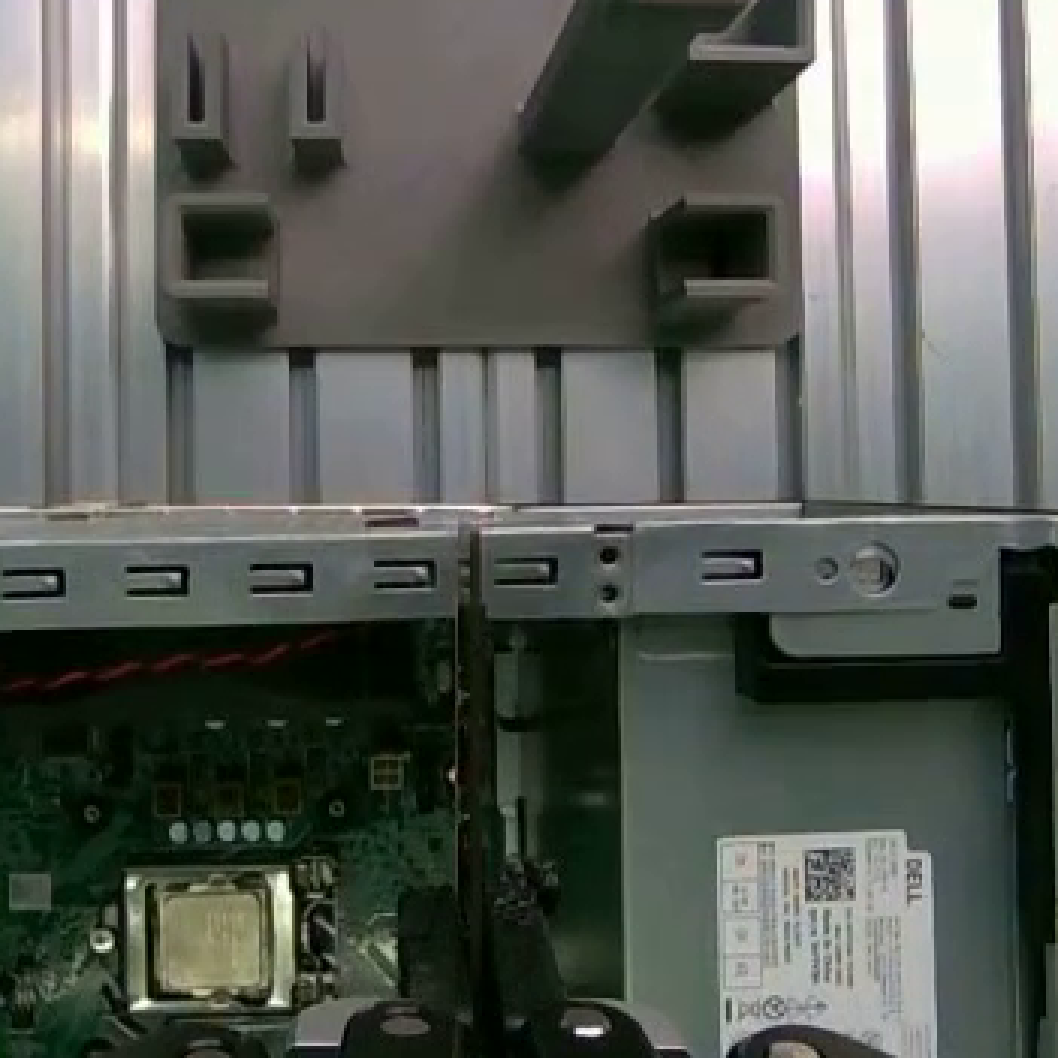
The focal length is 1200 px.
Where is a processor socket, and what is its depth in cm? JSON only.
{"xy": [206, 926], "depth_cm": 36.0}
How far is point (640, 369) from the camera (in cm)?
38.8
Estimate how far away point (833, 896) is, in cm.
23.0
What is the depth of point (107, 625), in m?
0.21
